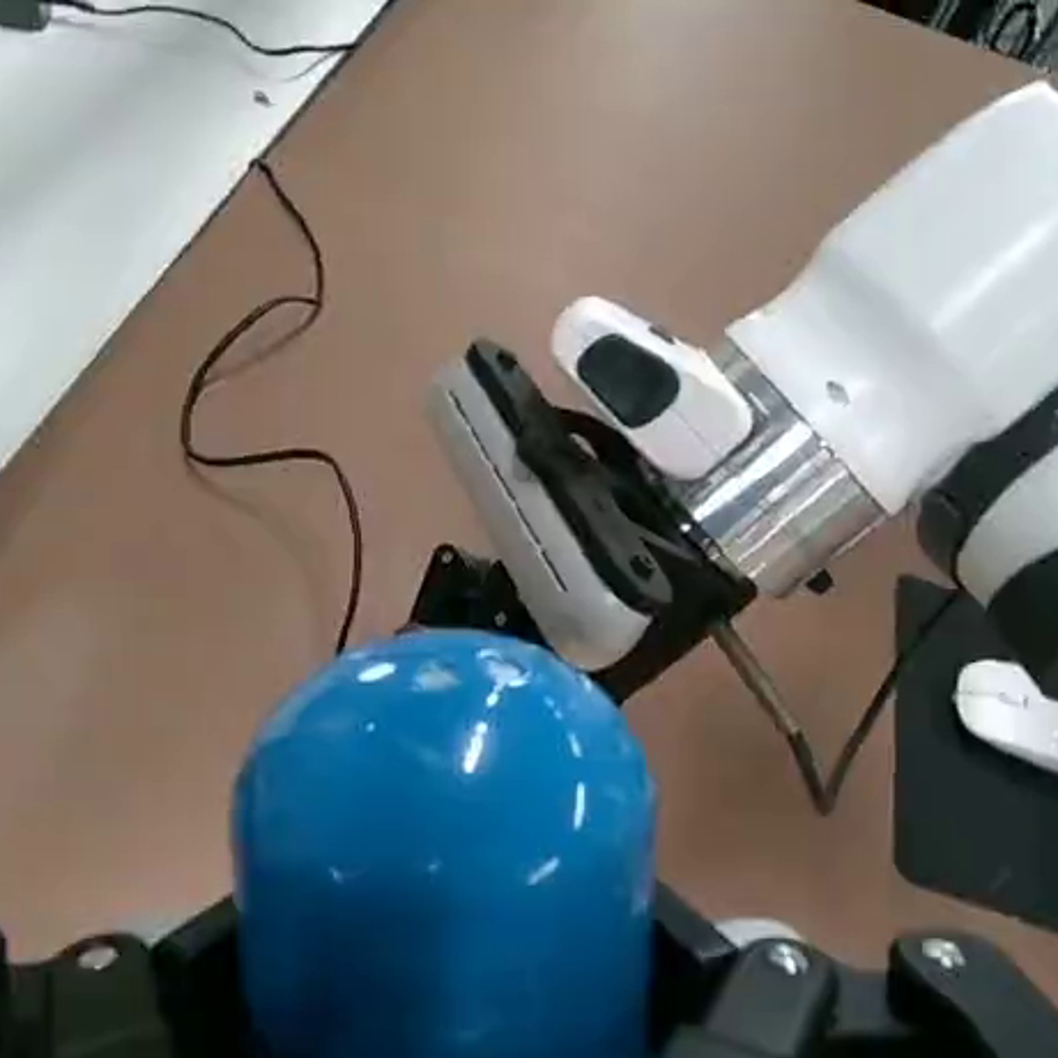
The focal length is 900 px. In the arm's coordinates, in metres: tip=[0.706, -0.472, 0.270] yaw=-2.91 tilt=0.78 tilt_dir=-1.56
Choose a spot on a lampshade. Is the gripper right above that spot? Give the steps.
Lampshade: at (445, 863)
Where the gripper would land: (474, 854)
Error right in the picture ≈ -0.011 m
Error up in the picture ≈ -0.018 m
Picture right, in the arm's axes = (cos(yaw), sin(yaw)) = (cos(-2.91), sin(-2.91)) = (-0.973, -0.230)
Picture up, in the arm's axes = (-sin(yaw), cos(yaw)) = (0.230, -0.973)
Move = error right * picture right + error up * picture up = -0.011 * (-0.973, -0.230) + (-0.018) * (0.230, -0.973) = (0.007, 0.020) m
New position = tip + move = (0.706, -0.472) + (0.007, 0.020) = (0.713, -0.452) m
Length of the move = sqrt(0.007^2 + 0.020^2) = 0.021 m
Lined up (within 0.02 m)? 0.021 >= 0.02, so no
